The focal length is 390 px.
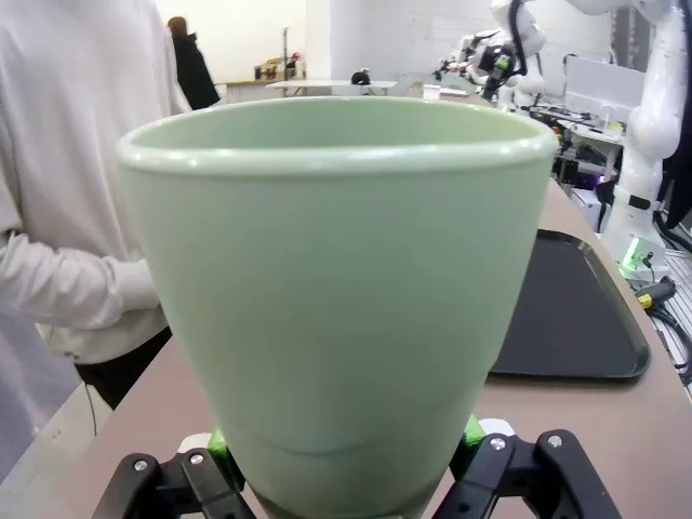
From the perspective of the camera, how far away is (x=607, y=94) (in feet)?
5.901

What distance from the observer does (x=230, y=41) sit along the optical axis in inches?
162.20

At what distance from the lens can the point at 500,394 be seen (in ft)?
1.113

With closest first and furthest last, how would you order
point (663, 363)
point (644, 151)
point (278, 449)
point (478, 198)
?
1. point (478, 198)
2. point (278, 449)
3. point (663, 363)
4. point (644, 151)

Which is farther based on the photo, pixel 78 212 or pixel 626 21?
pixel 626 21

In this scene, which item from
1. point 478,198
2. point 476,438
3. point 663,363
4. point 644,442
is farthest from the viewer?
point 663,363

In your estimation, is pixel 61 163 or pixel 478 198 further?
pixel 61 163

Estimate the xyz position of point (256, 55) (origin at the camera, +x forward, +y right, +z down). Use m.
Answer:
(4.182, -1.027, -2.492)

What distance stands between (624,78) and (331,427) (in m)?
2.528

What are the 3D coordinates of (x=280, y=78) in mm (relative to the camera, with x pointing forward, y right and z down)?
(4036, -694, -2075)

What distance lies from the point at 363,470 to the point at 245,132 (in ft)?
0.296

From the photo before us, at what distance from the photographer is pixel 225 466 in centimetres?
10.0

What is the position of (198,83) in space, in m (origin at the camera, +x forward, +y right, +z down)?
(3.516, -1.461, -1.823)

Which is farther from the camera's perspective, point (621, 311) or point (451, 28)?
point (451, 28)

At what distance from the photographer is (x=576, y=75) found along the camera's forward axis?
1.871m

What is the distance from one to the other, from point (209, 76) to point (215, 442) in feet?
14.225

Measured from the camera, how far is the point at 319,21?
337.5 cm

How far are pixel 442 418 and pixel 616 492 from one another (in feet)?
0.992

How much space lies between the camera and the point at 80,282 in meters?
0.405

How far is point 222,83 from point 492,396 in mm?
4686

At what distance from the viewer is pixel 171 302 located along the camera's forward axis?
0.209 feet

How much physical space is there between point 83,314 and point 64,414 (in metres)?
1.359

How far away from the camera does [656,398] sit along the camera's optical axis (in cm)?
30.4
